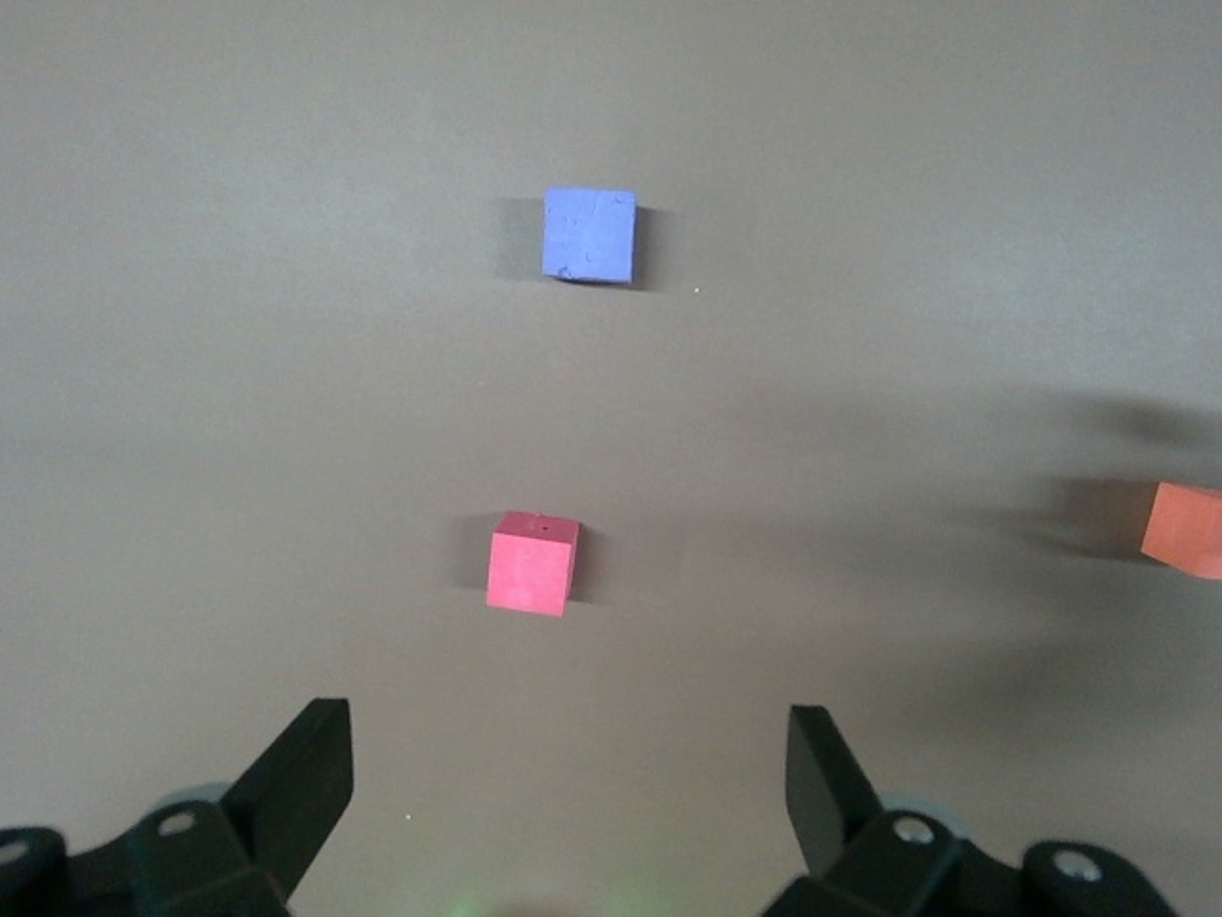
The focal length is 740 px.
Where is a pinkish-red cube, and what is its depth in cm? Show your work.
Location: (531, 564)
Endpoints: (523, 610), (539, 514)
Span in the image = √((539 - 523)² + (610 - 514)²) = 97 px
True span ≈ 7.8 cm
Depth = focal length · true span / span in the image = 740 · 7.8 / 97 = 59.5 cm
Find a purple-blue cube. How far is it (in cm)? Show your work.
Location: (589, 234)
Endpoints: (588, 284), (592, 188)
Span in the image = √((592 - 588)² + (284 - 188)²) = 96 px
True span ≈ 6.3 cm
Depth = focal length · true span / span in the image = 740 · 6.3 / 96 = 48.6 cm
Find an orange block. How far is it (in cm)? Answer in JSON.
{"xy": [1184, 528], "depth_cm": 55.0}
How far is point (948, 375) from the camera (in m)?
0.570
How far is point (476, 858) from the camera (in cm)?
67.7
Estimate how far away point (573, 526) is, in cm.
59.7
